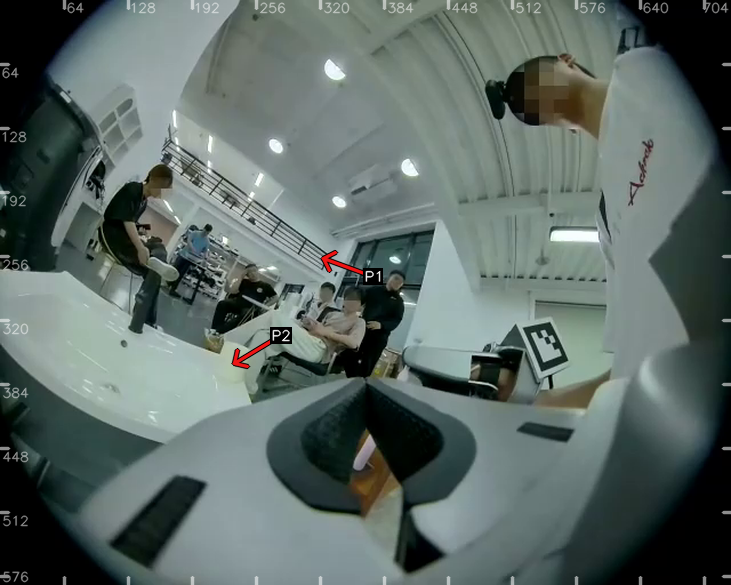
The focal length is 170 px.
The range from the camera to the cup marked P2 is 0.38 metres.
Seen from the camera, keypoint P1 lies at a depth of 7.09 metres.
